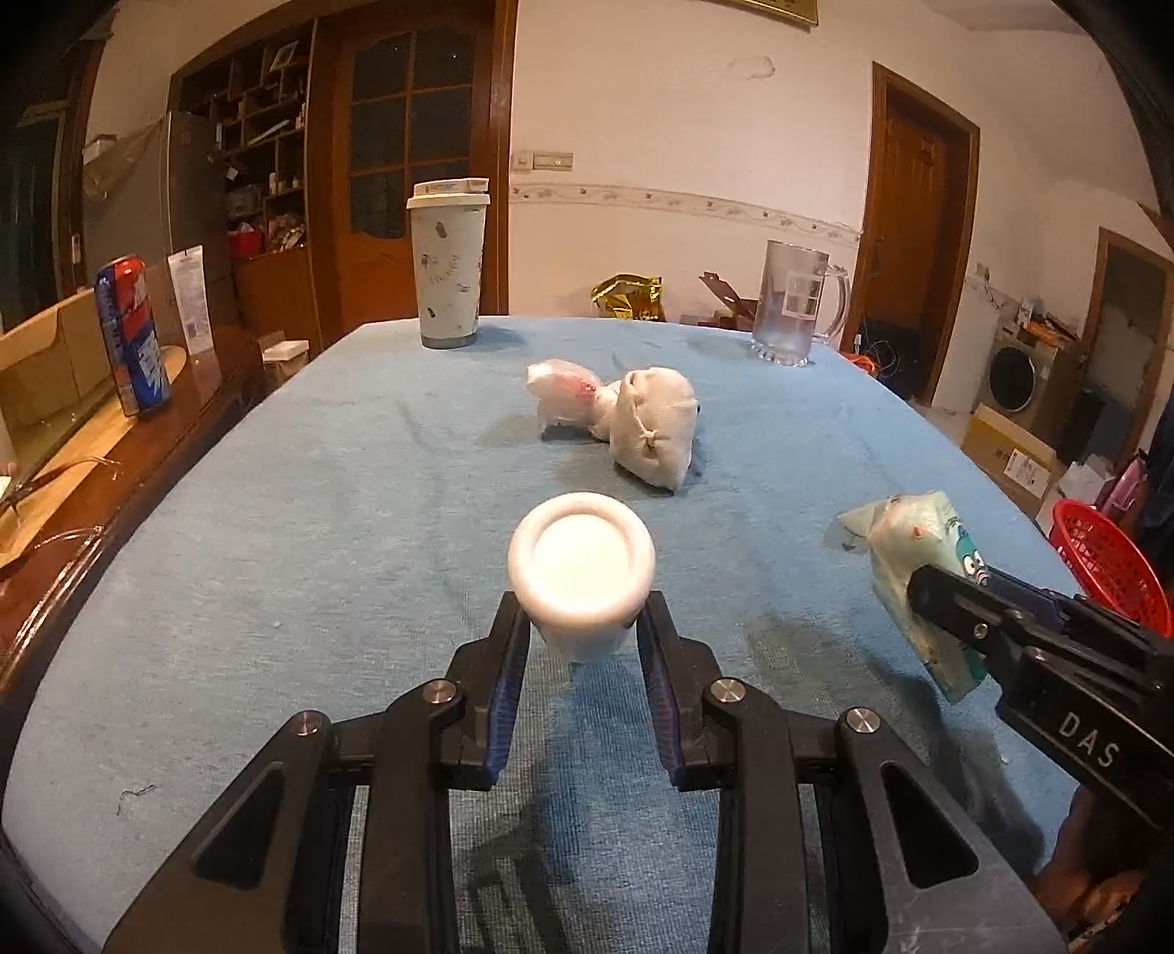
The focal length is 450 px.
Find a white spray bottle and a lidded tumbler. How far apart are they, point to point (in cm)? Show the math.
White spray bottle: pixel (580, 563), depth ~ 8.9 cm
Lidded tumbler: pixel (447, 271), depth ~ 41.5 cm
Gap in the image plane ~ 27.8 cm
Depth gap = 41.5 - 8.9 = 32.6 cm
Straight-line distance = sqrt(gap in the image plane**2 + depth gap**2) = sqrt(27.8**2 + 32.6**2) = 42.8 cm
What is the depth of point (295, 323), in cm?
188.9
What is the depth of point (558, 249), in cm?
188.9
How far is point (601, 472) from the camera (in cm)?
27.7
